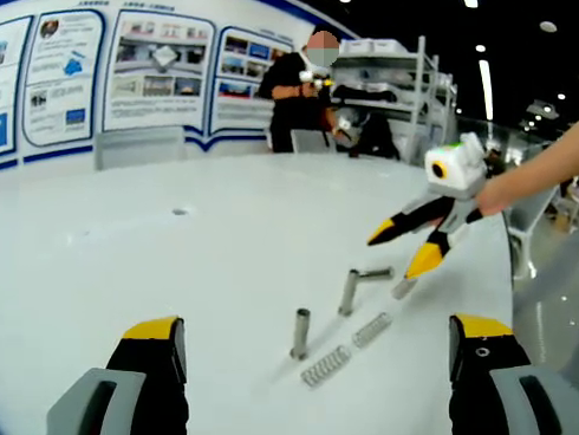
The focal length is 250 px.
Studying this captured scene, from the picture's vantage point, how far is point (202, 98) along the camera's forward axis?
2.016 meters

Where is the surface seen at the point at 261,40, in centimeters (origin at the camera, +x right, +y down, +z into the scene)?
(-33.4, -181.5, 212.0)

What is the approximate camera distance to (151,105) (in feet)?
5.657

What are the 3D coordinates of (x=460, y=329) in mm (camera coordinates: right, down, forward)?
(71, 50, 81)

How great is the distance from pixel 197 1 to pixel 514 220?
2.903 m

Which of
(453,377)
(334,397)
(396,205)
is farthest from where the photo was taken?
(396,205)

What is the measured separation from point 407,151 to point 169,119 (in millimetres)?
2260

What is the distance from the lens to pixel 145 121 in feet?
5.715

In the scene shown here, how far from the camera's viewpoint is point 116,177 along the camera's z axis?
691 millimetres

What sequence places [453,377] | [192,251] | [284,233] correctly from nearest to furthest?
1. [453,377]
2. [192,251]
3. [284,233]

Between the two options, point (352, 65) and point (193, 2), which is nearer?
point (193, 2)

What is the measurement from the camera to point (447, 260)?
39.0 centimetres

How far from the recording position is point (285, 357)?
8.25 inches

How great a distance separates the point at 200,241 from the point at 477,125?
5.800 metres

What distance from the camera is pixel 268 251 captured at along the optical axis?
1.296ft

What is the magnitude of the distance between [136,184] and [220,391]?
65.9cm

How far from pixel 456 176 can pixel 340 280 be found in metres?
0.207

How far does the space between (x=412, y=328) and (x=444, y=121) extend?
3.558 metres

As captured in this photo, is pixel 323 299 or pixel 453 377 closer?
pixel 453 377

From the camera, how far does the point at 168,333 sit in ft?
0.283

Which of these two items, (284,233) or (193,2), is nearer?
(284,233)

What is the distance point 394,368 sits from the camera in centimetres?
19.4

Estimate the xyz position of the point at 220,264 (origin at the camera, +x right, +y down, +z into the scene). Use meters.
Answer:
(-0.099, 0.067, 0.345)
